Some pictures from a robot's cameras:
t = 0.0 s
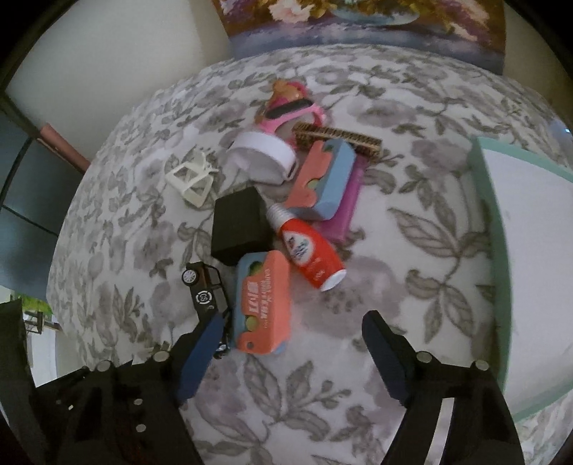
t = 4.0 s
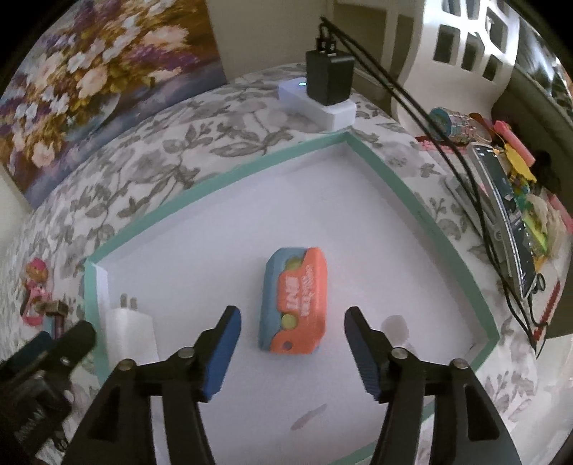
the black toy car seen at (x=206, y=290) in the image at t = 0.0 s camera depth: 0.15m.
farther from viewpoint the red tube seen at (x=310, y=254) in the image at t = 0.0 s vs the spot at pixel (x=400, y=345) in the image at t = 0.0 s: The red tube seen at (x=310, y=254) in the image at t = 0.0 s.
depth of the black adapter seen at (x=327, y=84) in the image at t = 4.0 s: 0.19m.
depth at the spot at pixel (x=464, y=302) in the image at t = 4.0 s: 0.15m.
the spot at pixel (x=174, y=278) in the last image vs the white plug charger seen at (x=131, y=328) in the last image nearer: The white plug charger seen at (x=131, y=328) in the last image.
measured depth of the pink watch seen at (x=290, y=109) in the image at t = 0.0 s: 0.16m.
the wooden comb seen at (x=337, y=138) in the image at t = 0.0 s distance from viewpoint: 0.17m.
